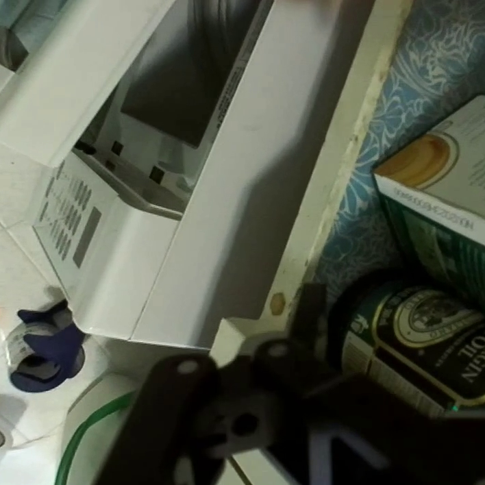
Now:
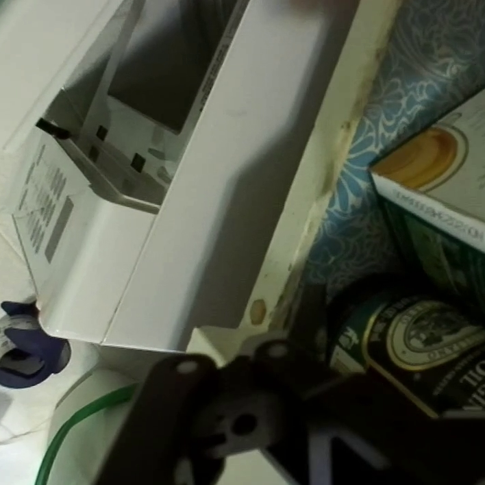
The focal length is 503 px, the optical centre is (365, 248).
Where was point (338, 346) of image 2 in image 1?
[350, 331]
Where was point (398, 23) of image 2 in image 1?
[397, 50]
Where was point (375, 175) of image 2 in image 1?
[377, 176]
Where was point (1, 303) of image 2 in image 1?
[17, 312]
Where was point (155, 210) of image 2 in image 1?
[179, 217]
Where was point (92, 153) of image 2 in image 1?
[109, 167]
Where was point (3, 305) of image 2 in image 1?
[20, 313]
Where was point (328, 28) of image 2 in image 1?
[331, 53]
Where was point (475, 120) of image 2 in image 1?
[464, 127]
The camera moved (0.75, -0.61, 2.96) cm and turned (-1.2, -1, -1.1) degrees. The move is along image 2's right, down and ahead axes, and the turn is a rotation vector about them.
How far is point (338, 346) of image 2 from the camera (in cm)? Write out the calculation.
Same point in image 1: (350, 331)
Lens distortion: small
Corrected for the turn = (350, 331) rotated by (1.2, 1, 1.1) degrees = (357, 320)
Shift in y = 320 − 346 = -26 px
Pixels from centre = 320 − 248 = 72 px
Depth = (focal length × move down − pixels from centre × move ahead) / shift = (503 × (-0.61) − 72 × 2.96) / (-26) = (-306.83 − 213.12) / (-26) = -519.95 / (-26) = 20.0 cm
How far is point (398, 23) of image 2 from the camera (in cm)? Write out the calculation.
Same point in image 1: (397, 50)
Lens distortion: small
Corrected for the turn = (397, 50) rotated by (1.2, 1, 1.1) degrees = (410, 38)
Shift in y = 38 − 23 = 15 px
Pixels from centre = 38 − 248 = -210 px
Depth = (focal length × move down − pixels from centre × move ahead) / shift = (503 × (-0.61) − (-210) × 2.96) / 15 = (-306.83 − (-621.6)) / 15 = 314.77 / 15 = 21.0 cm
